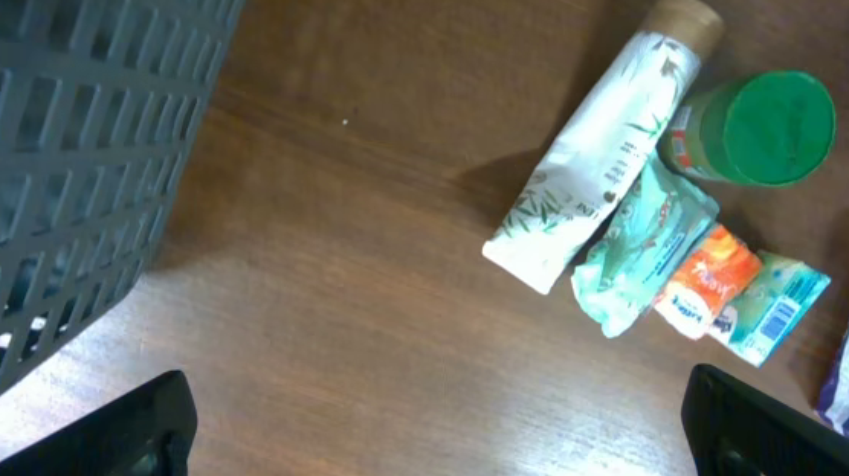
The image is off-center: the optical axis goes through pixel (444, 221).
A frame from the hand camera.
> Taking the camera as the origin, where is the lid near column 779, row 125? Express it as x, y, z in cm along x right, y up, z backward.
(19.2, 5.4, -27.9)
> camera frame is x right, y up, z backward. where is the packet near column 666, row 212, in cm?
(14.9, 0.5, -33.0)
